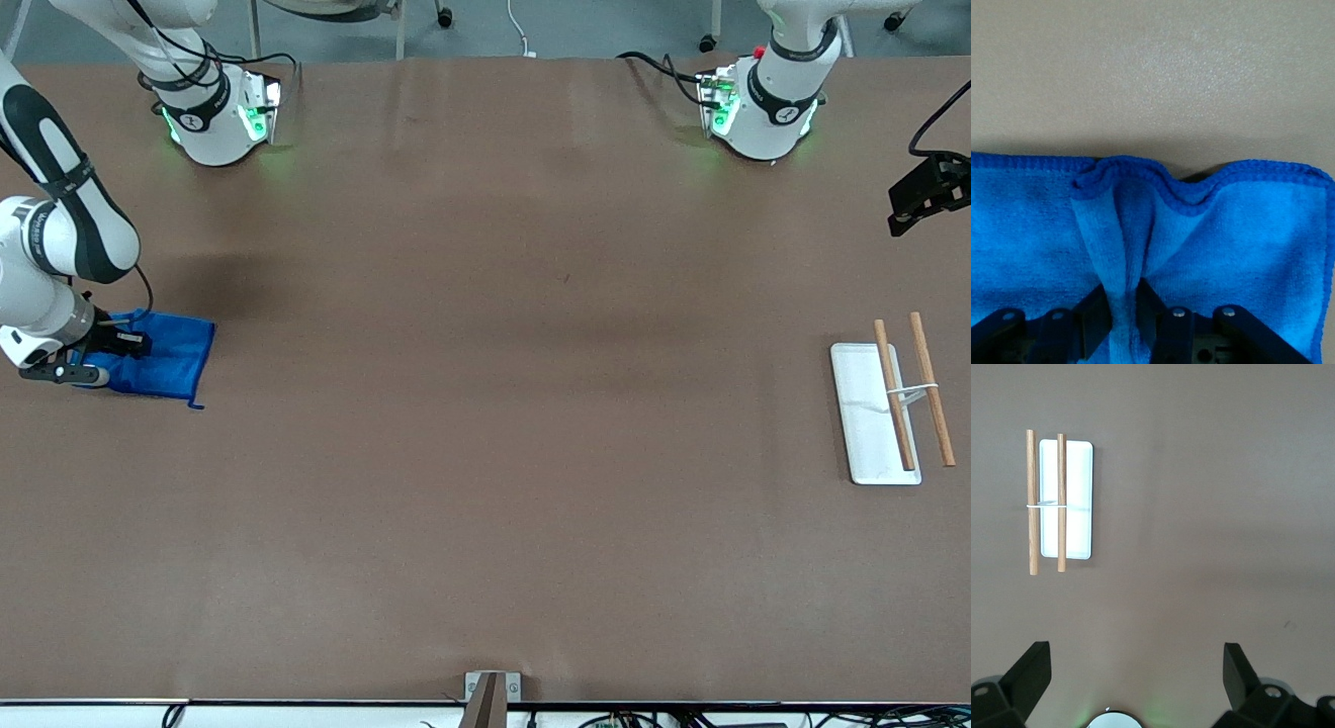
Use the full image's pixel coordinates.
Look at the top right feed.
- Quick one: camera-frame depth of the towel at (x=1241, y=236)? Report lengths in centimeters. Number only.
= 13.9
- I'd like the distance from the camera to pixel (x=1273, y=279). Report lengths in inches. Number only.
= 5.7
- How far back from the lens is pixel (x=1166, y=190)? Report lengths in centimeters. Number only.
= 12.8
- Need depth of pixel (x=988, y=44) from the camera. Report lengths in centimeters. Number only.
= 12.1
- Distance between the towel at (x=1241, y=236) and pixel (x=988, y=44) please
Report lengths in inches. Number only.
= 5.5
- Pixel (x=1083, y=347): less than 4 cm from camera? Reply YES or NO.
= NO
